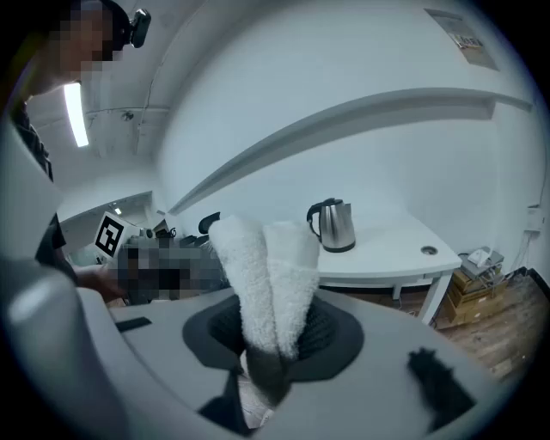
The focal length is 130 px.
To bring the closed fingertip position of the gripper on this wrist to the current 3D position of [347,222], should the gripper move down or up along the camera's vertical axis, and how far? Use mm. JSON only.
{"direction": "up", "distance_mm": 39}

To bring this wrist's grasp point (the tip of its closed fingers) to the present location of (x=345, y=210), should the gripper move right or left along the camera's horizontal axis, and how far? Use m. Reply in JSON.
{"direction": "right", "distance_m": 0.294}

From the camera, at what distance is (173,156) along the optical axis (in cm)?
163.6

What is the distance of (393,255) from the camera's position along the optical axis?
366mm

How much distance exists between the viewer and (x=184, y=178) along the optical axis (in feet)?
5.240

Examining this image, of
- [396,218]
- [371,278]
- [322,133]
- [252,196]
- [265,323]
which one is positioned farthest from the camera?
[252,196]

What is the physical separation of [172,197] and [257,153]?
2.067 meters

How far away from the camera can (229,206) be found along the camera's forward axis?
1.492m

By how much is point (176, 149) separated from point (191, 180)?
63.7 centimetres

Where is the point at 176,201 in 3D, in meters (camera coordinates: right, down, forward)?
(-1.767, -0.311, 1.998)

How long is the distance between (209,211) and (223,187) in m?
0.564

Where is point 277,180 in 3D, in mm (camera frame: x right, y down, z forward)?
(17, -323, 1055)

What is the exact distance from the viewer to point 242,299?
0.072 meters

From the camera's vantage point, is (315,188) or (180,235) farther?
(180,235)

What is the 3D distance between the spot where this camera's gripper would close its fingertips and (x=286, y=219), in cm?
104.6

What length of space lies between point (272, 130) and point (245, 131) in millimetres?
253

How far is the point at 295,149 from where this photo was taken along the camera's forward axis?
35.05 inches

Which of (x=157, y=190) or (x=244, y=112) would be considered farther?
(x=157, y=190)

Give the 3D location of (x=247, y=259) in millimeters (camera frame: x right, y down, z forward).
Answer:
(-17, 26, 77)

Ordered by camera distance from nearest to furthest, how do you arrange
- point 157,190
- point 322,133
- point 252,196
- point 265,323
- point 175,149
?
point 265,323
point 322,133
point 252,196
point 175,149
point 157,190

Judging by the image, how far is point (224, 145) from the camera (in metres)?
1.027

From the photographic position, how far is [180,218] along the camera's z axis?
2572mm

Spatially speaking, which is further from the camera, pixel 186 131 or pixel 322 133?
pixel 186 131

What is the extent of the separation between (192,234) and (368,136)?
3.070 m

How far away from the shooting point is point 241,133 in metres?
0.901

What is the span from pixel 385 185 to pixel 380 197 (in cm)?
8.5

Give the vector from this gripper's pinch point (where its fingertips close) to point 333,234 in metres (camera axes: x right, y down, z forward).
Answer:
(0.251, 0.011, 0.405)
